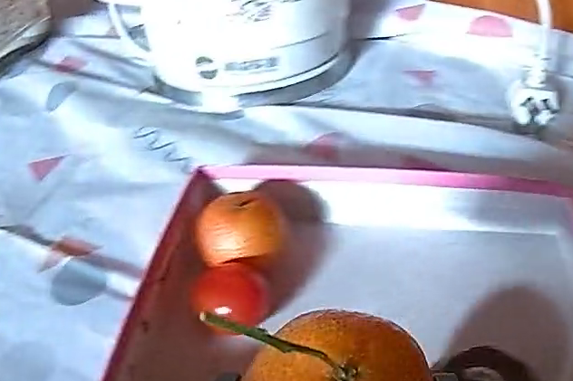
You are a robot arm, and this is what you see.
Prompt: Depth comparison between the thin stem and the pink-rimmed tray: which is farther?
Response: the pink-rimmed tray

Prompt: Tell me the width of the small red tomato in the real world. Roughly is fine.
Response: 0.02 metres

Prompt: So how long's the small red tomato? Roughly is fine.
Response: 0.03 metres

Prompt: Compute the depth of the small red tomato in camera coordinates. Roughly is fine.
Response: 0.21 metres

